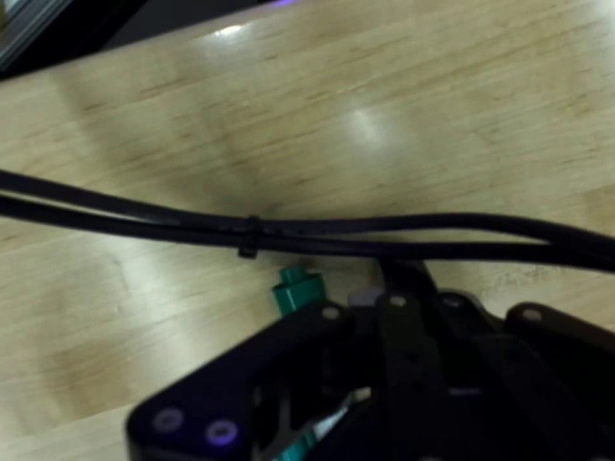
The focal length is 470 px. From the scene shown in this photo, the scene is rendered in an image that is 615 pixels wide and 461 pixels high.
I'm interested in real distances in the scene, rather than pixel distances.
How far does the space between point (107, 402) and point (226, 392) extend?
10.4cm

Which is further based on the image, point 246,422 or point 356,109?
point 356,109

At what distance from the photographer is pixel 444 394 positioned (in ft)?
0.281

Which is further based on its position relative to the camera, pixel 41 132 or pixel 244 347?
pixel 41 132

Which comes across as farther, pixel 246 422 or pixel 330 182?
pixel 330 182

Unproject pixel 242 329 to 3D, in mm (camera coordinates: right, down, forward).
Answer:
(-24, 36, 172)

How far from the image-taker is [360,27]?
0.555ft

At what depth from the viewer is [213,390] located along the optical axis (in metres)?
0.092

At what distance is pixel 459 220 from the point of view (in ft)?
0.514

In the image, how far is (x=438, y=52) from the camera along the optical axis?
0.169m

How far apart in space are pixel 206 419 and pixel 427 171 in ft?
0.390

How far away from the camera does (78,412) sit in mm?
173

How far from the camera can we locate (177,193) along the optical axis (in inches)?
6.72

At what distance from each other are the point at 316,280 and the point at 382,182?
0.043 meters

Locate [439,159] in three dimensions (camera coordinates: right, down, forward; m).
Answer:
(0.048, -0.026, 0.170)

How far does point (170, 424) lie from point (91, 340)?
10.4 cm

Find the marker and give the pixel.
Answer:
(298,294)

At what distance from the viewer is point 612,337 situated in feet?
0.360
